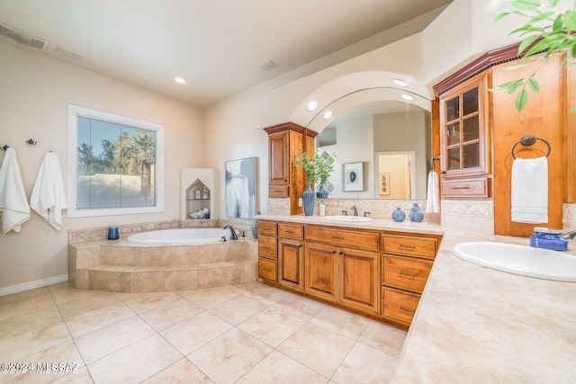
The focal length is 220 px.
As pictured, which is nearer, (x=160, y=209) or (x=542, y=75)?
(x=542, y=75)

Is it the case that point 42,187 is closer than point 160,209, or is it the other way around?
point 42,187

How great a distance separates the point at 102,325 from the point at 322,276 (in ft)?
6.94

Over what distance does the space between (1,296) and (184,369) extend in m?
2.80

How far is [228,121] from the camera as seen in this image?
4.15 metres

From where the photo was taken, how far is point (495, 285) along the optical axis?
758mm

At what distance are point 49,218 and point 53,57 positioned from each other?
2.10 m

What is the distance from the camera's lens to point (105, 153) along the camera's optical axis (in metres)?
3.53

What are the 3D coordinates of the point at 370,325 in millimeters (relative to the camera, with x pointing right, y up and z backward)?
(755, -1221, -2061)

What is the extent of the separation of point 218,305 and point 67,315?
1.43m

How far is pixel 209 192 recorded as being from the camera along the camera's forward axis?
4387mm

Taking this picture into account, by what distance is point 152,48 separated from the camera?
2.72 meters

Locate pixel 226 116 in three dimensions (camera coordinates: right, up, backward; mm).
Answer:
(-1148, 1407, -4184)

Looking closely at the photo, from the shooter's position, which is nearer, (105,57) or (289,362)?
(289,362)

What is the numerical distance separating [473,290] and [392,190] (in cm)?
202

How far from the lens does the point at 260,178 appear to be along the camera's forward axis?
366cm

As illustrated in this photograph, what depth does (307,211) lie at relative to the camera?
9.83 feet

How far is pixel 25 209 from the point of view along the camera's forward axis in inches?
105

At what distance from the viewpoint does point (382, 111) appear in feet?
8.87

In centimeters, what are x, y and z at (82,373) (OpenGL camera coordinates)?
(-137, -121, -150)

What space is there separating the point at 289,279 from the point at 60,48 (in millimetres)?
3926

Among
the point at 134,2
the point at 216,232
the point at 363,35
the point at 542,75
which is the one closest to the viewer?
the point at 542,75

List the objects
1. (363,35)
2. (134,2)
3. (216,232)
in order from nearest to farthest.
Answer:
(134,2), (363,35), (216,232)
